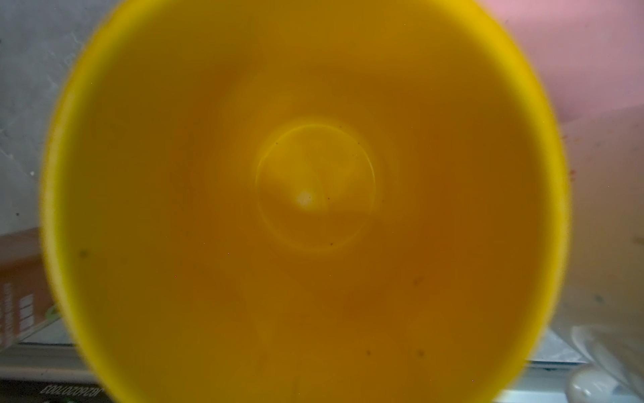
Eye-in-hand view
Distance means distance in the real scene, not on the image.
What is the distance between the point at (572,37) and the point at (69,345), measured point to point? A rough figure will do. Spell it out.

Thirty-six centimetres

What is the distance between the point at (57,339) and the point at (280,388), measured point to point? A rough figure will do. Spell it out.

Twenty-one centimetres

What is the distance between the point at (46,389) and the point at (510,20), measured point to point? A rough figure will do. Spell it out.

Thirty-seven centimetres

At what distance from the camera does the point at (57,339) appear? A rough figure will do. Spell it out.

Sixteen centimetres

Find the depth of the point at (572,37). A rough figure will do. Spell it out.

Twelve centimetres

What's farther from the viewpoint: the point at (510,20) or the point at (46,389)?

The point at (46,389)

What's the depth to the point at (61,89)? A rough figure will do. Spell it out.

Fourteen centimetres

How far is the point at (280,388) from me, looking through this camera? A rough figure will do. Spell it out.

Five centimetres

